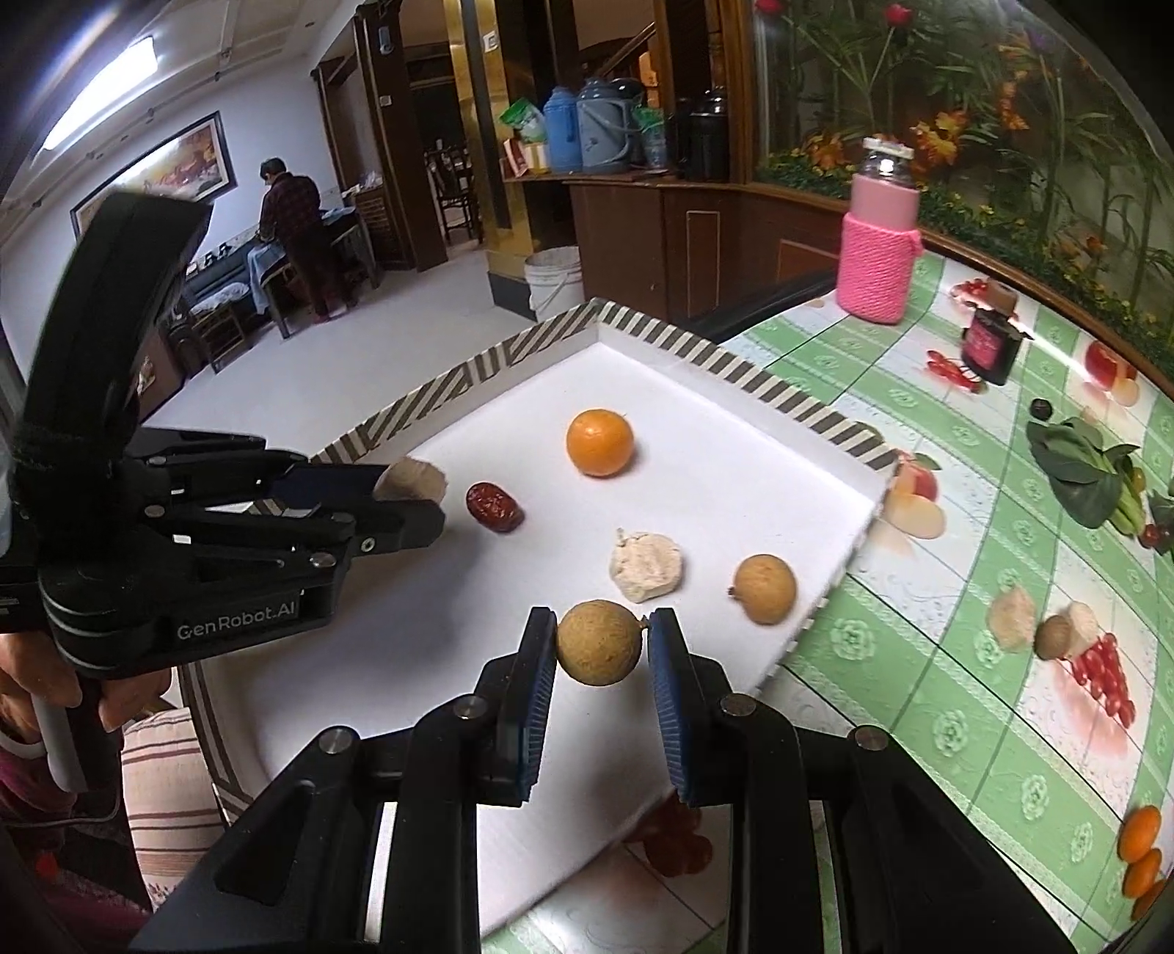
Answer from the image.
Plotting raw top-origin pixel (x, y) centers on a standard y-up chart, which point sits nearer the chart's top, the orange seen at column 601, row 442 or the small brown fruit seen at column 764, row 588?
The small brown fruit
If the items were listed from top to bottom as they appear in the image, would the small brown fruit seen at column 764, row 588 come after the orange seen at column 601, row 442?
Yes
